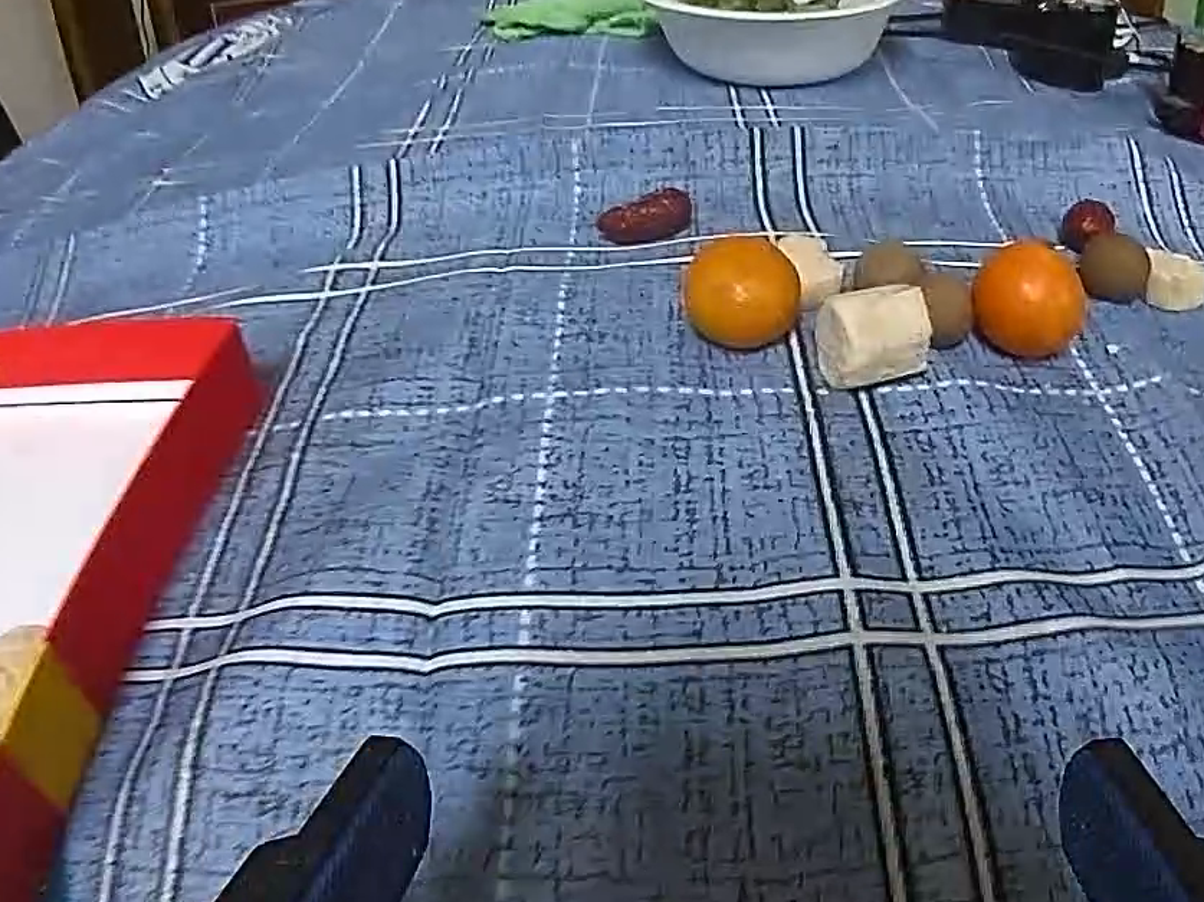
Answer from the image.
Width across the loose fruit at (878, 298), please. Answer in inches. 1.3
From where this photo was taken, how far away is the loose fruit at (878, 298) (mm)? 229
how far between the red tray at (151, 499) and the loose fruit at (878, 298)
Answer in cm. 19.3
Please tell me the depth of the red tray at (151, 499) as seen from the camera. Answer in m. 0.181
